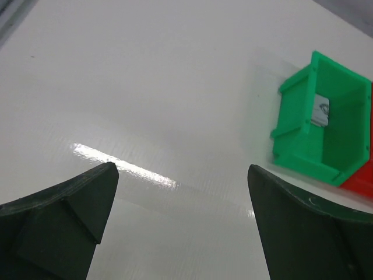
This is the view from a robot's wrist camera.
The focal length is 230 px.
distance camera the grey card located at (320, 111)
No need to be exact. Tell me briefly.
The camera is separated from the grey card located at (320, 111) by 41 centimetres.
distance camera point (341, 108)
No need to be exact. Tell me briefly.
The camera is separated from point (341, 108) by 40 centimetres.
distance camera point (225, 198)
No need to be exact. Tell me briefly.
The camera is separated from point (225, 198) by 33 centimetres.
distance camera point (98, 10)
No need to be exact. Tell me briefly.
The camera is separated from point (98, 10) by 34 centimetres.
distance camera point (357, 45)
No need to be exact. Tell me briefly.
The camera is separated from point (357, 45) by 50 centimetres.
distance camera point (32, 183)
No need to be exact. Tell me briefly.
The camera is separated from point (32, 183) by 27 centimetres.
